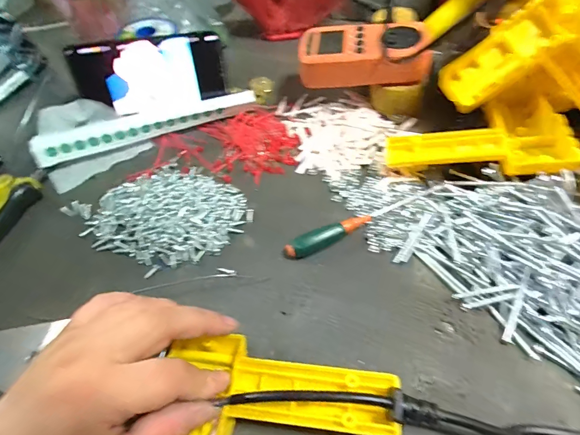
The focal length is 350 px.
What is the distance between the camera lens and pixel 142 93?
392 millimetres

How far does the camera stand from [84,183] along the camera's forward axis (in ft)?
1.12

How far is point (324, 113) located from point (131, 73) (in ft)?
0.72

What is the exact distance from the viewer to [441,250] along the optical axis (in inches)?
11.10

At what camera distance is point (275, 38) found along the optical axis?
50.7cm

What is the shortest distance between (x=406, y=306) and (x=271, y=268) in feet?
0.36

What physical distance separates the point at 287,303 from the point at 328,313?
3.2 centimetres

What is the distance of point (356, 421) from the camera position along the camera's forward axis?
19.0cm

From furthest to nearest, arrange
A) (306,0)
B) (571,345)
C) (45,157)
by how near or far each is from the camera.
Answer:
(306,0)
(45,157)
(571,345)

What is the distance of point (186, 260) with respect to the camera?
0.944 feet

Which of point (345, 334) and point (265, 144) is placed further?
point (265, 144)

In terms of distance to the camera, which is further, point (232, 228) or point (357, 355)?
point (232, 228)

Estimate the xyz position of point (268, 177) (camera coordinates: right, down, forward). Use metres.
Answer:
(-0.022, -0.040, 0.343)

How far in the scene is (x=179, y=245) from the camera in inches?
11.59

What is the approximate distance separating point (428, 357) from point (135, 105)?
0.39 metres

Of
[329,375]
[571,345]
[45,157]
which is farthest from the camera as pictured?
[45,157]

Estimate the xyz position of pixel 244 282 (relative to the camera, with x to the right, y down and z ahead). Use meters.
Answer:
(-0.037, 0.052, 0.279)

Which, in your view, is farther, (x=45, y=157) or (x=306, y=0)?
(x=306, y=0)

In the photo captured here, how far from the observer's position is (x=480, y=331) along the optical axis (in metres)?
0.24

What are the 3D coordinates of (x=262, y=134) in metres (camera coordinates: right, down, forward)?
(-0.030, -0.088, 0.367)

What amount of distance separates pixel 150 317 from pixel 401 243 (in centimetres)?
19.7

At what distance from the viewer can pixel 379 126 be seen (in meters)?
0.37

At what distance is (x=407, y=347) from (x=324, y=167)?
18.0 cm
